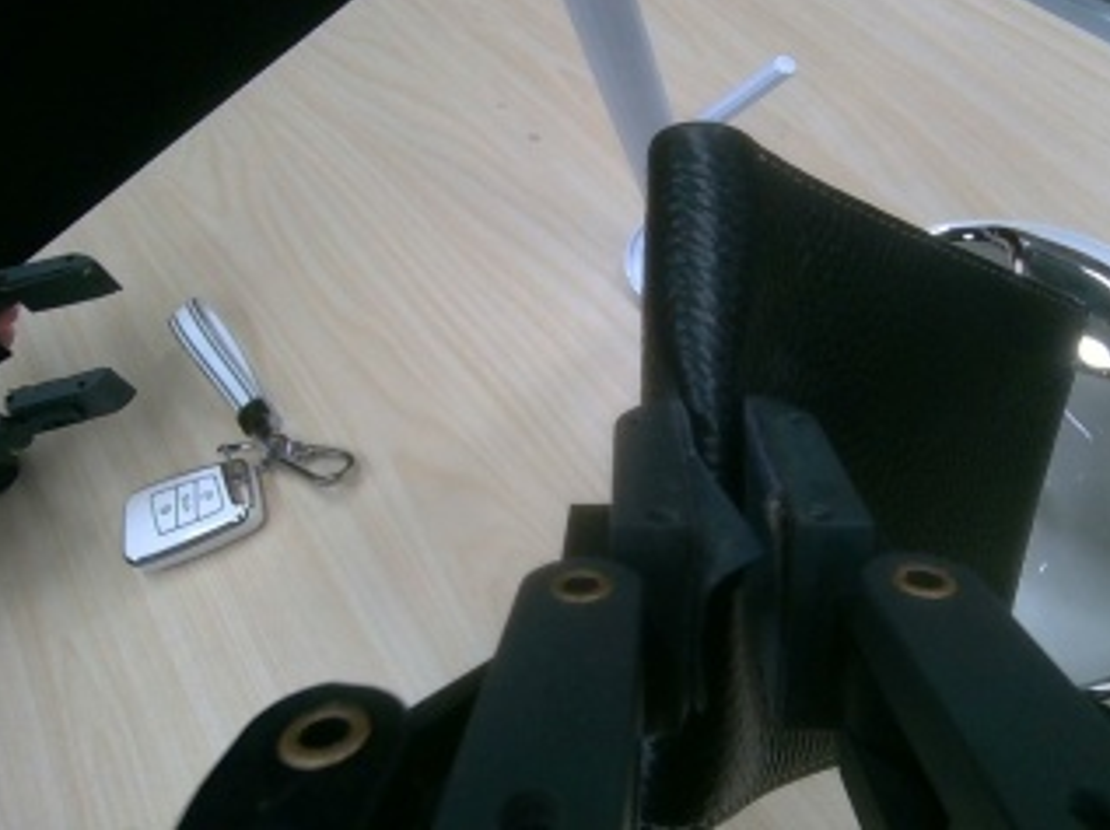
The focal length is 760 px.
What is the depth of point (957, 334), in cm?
15.5
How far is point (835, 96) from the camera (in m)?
0.35
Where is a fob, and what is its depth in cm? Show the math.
Position in the image: (201, 509)
Edge pixels: (123, 535), (260, 494)
Apparent size = √((260 - 123)² + (535 - 494)²) = 143 px
Actual size ≈ 6.9 cm
Distance from the camera = focal length · actual size / apparent size = 760 · 6.9 / 143 = 36.7 cm
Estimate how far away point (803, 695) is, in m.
0.08
